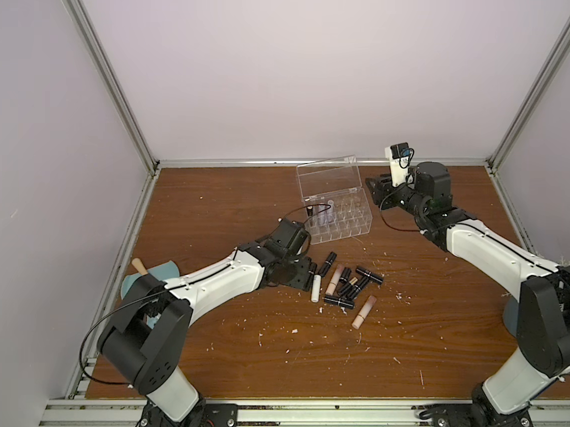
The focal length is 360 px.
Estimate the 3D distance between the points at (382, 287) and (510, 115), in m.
0.672
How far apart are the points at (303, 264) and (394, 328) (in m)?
0.283
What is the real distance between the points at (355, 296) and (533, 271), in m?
0.482
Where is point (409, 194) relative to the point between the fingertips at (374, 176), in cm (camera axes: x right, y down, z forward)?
4.8, 4.5, -13.0
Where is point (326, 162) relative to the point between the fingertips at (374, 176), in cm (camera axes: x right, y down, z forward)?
-10.8, -4.8, 13.7
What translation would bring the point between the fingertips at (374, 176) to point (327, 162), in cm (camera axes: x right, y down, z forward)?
-10.5, -4.9, 14.1
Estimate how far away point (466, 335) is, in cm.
87.3
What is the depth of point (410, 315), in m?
0.904
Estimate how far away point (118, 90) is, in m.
1.034
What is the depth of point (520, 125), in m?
1.111
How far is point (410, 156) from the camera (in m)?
0.769
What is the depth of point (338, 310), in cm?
90.5
